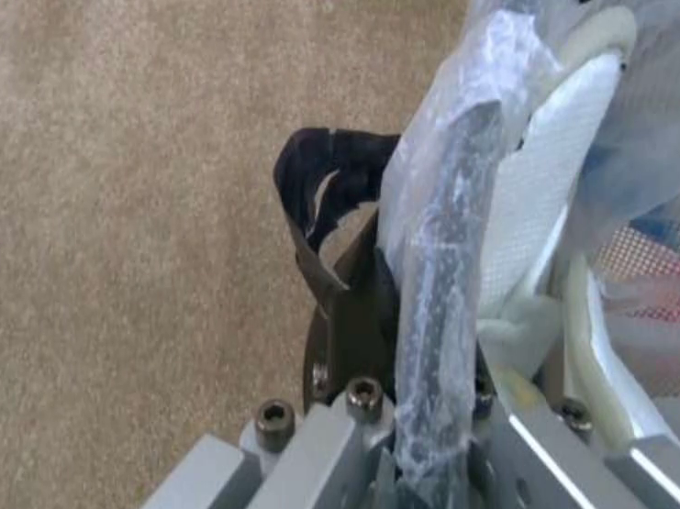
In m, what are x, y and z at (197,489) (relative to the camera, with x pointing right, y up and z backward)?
(-0.025, -0.031, -0.076)

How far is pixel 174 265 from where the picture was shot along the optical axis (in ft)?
1.34

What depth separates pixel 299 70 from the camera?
49.3 cm

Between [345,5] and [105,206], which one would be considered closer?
[105,206]

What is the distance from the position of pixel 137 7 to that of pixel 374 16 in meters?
0.26

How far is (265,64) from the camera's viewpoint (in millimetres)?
491

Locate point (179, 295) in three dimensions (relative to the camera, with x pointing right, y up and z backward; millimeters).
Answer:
(-144, -28, -401)

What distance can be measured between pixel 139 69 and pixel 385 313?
1.442 ft

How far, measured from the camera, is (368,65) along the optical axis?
0.50m

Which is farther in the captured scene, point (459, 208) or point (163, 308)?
point (163, 308)

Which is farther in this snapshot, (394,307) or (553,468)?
(394,307)

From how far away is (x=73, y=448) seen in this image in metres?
0.35

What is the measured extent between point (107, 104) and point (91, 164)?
0.178 feet

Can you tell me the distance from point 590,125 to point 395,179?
60mm

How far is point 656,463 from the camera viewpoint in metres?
0.08

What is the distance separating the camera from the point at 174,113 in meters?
0.46

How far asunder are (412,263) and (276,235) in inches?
12.95

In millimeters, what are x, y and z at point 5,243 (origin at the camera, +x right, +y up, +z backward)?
(-299, 7, -399)

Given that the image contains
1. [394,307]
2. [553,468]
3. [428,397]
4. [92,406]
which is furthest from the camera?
[92,406]

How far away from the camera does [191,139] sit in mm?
452

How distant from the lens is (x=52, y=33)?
0.48 metres

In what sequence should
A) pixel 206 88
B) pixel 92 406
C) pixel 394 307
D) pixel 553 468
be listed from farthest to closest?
pixel 206 88, pixel 92 406, pixel 394 307, pixel 553 468

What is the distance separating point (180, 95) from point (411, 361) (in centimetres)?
43.0
